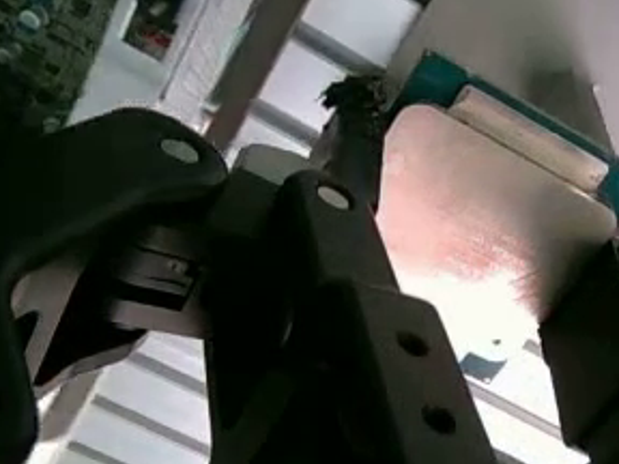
Question: How far is the point at 284,334 from the point at 495,424? [centimetres]
Answer: Straight line: 37.1 cm.

Question: depth from camera for the point at 284,334
[centimetres]
Answer: I'd estimate 10.1 cm.

Question: Which one's further back, the point at 495,424 or the point at 362,44?
Answer: It's the point at 495,424.

Question: Assess if the point at 175,241 is at a larger distance from the camera than the point at 20,9. (yes/no)
Answer: no

Question: What's the distance from my viewpoint to the point at 325,39? [centimetres]
Answer: 36.1 cm.

